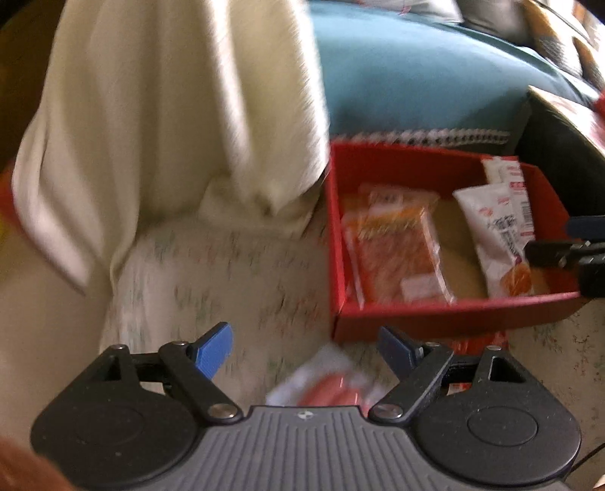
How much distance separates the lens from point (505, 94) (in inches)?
10.43

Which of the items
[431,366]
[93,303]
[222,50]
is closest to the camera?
[431,366]

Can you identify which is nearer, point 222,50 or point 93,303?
point 222,50

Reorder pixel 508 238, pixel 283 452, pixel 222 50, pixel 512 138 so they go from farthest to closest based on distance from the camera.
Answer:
pixel 512 138 → pixel 508 238 → pixel 222 50 → pixel 283 452

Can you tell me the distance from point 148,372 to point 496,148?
491 mm

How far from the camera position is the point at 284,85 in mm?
188

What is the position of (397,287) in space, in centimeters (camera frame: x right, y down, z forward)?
(7.9, 2.2, 22.8)

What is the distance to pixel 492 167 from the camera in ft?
0.850

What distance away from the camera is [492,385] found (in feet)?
0.200

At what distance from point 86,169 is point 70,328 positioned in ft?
1.502

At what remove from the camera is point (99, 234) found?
0.275 m

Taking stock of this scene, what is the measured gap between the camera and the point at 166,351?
0.088m

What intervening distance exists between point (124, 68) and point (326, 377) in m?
0.298

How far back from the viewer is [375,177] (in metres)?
0.298

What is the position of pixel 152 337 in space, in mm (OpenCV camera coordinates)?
(-141, 70, 229)

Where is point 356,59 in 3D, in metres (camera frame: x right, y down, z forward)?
(0.053, -0.207, 0.230)

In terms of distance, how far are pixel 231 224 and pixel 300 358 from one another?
16.1 centimetres

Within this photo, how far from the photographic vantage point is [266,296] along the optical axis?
0.253 m

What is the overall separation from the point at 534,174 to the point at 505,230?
12.4cm

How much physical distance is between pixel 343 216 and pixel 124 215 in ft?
0.795

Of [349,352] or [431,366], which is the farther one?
[349,352]

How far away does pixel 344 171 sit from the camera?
0.293 m

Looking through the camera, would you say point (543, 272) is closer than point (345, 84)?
No
